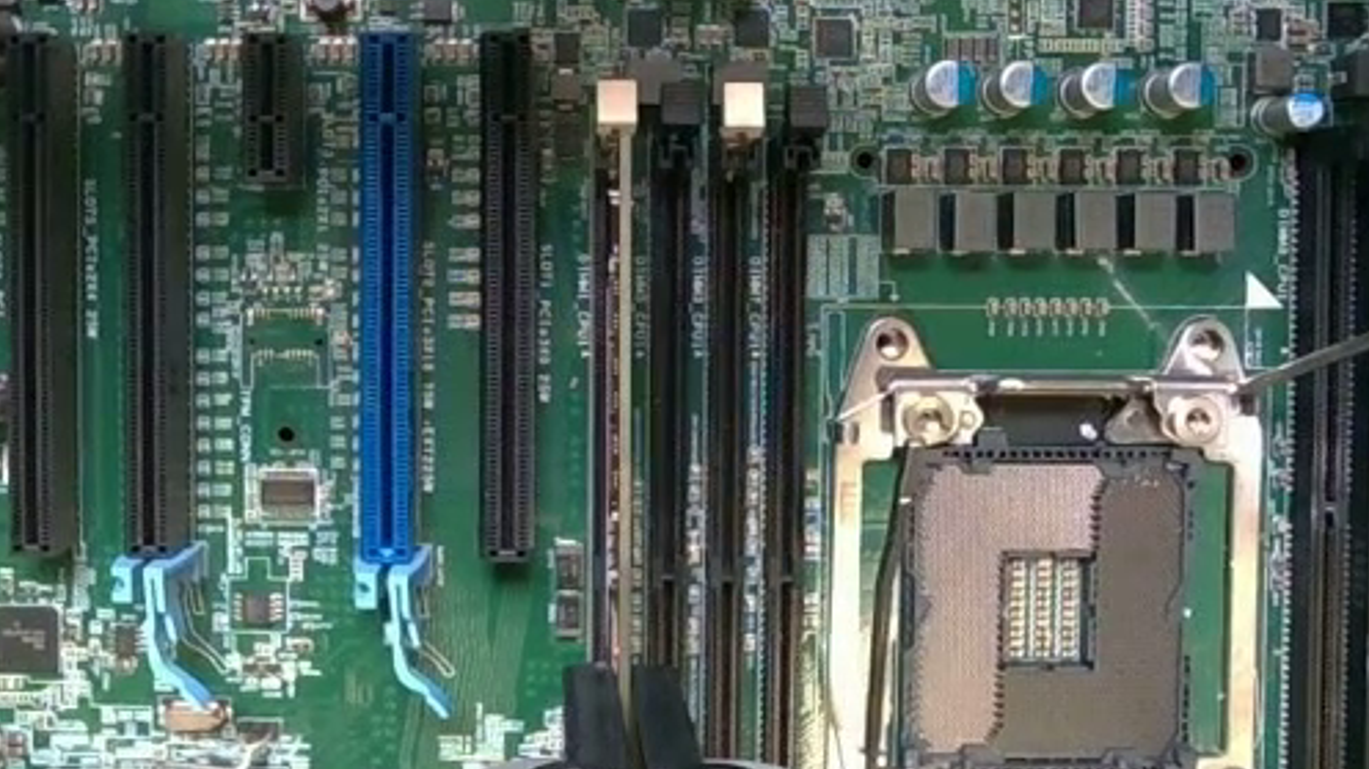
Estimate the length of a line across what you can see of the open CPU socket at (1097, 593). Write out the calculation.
Physical size ≈ 7.9 cm
Opposite edges: (825, 589), (1263, 596)
Size in pixels = √((1263 - 825)² + (596 - 589)²) = 438 px
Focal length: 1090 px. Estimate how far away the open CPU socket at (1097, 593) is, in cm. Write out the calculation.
Depth = focal length · physical size / size in pixels = 1090 · 7.9 / 438 = 19.7 cm
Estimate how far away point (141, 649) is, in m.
0.194
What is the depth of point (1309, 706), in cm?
19.1
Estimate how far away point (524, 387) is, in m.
0.190
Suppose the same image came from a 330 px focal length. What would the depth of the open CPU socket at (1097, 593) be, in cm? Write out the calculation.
Depth = focal length · physical size / size in pixels = 330 · 7.9 / 438 = 6.0 cm
